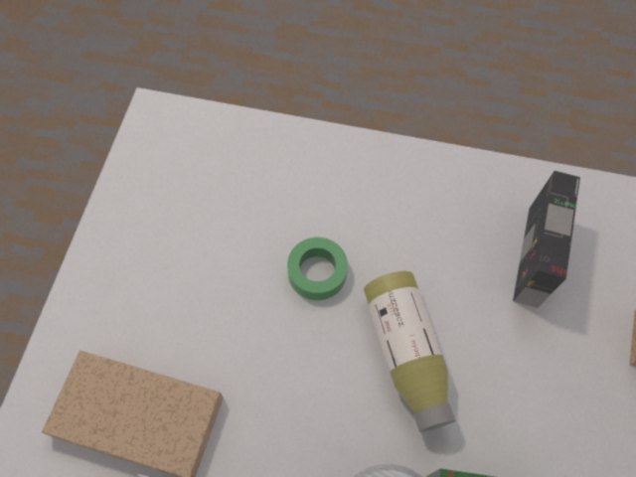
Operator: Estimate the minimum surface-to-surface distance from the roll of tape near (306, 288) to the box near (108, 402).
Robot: 109 mm
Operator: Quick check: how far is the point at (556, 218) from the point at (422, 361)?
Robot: 162 mm
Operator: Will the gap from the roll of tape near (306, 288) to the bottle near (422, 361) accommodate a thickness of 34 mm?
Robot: No
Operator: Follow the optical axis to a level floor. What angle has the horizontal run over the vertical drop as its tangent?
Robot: 26 degrees
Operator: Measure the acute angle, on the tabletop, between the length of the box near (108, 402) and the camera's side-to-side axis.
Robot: 16 degrees
